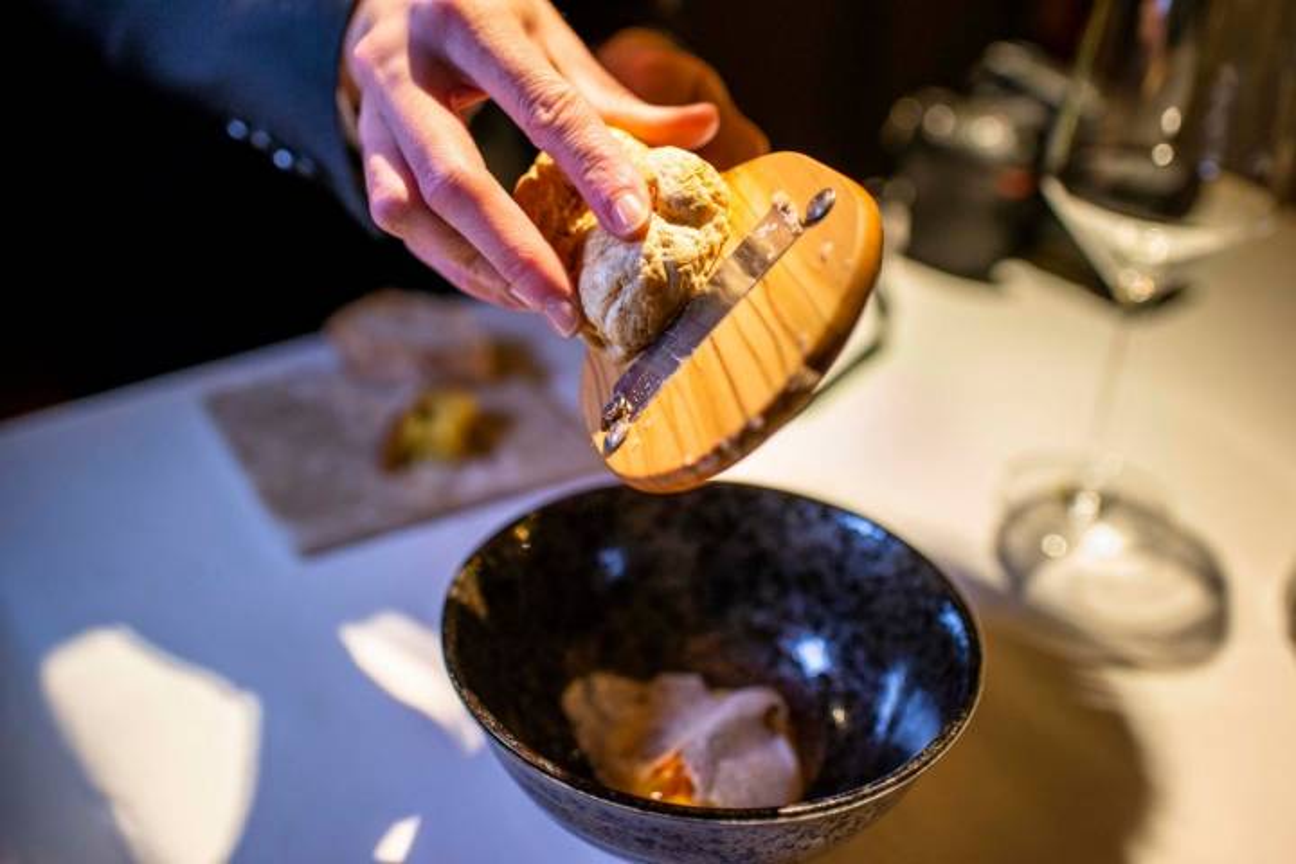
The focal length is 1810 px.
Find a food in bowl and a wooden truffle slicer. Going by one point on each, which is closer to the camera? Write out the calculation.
Food in bowl: at (686, 740), depth ≈ 56.7 cm
Wooden truffle slicer: at (744, 330), depth ≈ 49.5 cm
Compare the depths: 49.5 < 56.7
Closer to the camera: wooden truffle slicer
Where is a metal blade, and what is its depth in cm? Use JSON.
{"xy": [708, 312], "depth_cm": 51.9}
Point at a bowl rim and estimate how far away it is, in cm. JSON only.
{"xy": [717, 810], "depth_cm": 48.1}
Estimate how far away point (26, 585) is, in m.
0.68
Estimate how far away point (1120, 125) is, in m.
0.73
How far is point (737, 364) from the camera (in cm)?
48.9
